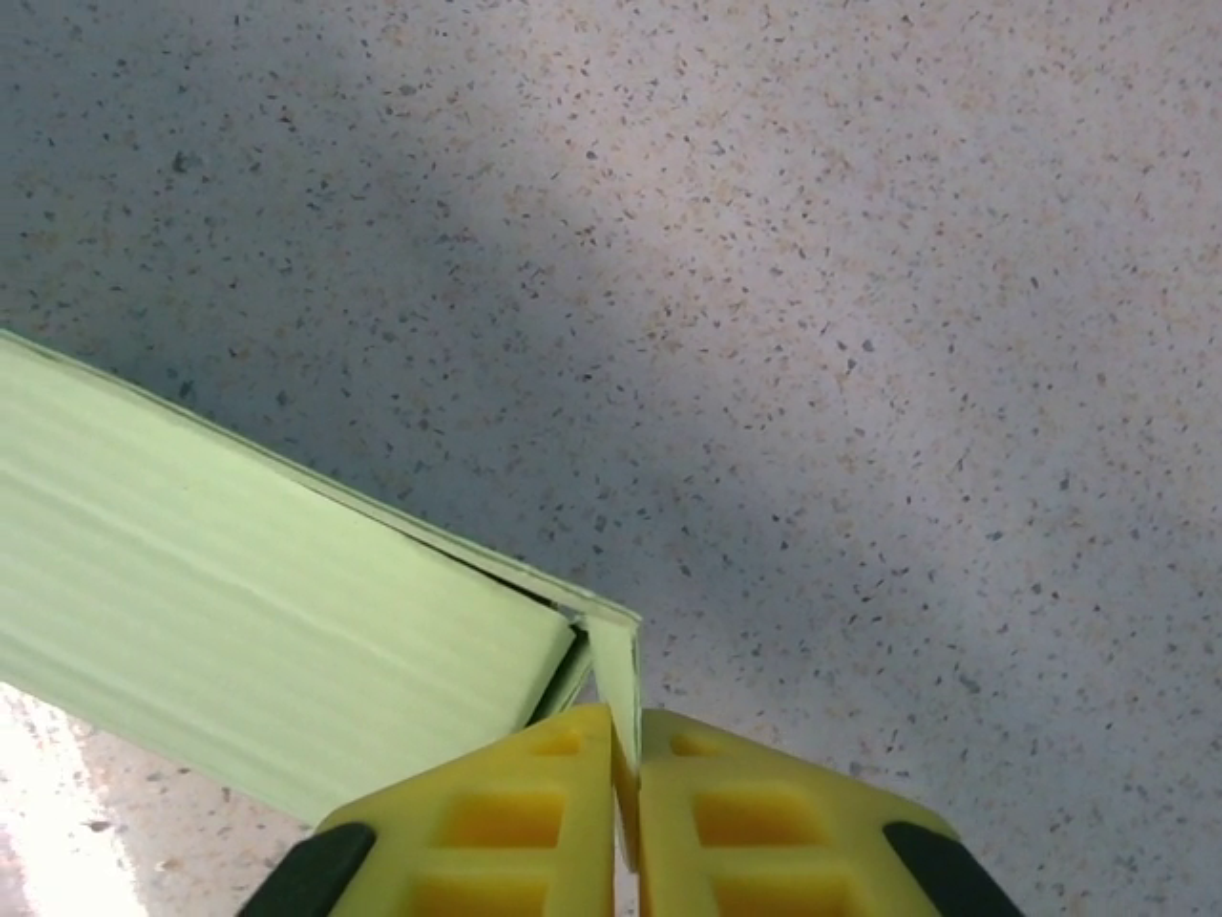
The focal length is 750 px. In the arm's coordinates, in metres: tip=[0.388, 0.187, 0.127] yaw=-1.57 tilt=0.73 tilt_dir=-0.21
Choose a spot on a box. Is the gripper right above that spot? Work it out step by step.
Box: pixel (249, 612)
Spot straight below the gripper: (549, 697)
Gap right in the image ≈ -0.050 m
Gap up in the image ≈ 0.018 m
Image right, in the arm's axes = (cos(yaw), sin(yaw)) = (cos(-1.57), sin(-1.57)) = (0.001, -1.000)
Image up, in the arm's axes = (-sin(yaw), cos(yaw)) = (1.000, 0.001)
Move = gap right × image right + gap up × image up = -0.050 × (0.001, -1.000) + 0.018 × (1.000, 0.001) = (0.018, 0.050) m
Goal = tip + move = (0.388, 0.187) + (0.018, 0.050) = (0.406, 0.237) m
Distance to move = √(0.018² + 0.050²) = 0.053 m
Lined up (within 0.02 m)? 0.053 ≥ 0.02, so no
